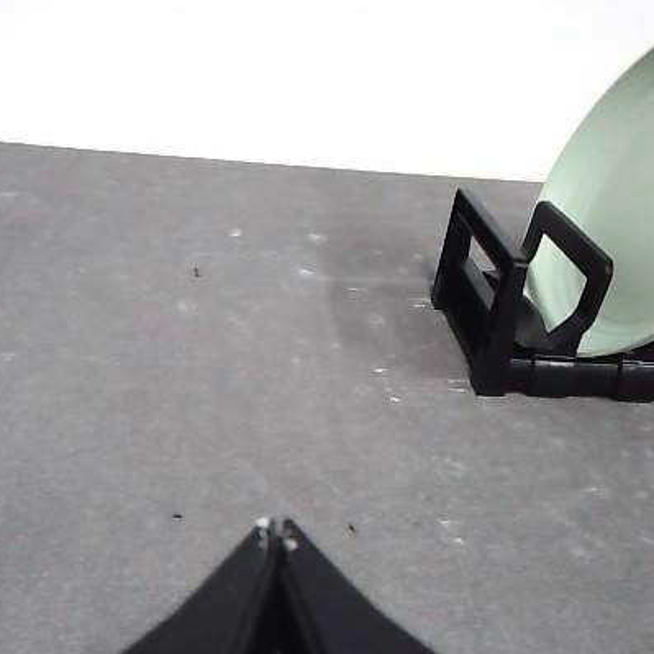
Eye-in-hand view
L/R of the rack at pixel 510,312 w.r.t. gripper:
Right
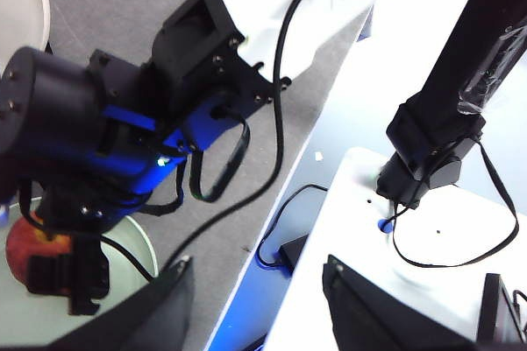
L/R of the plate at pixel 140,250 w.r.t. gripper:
Left
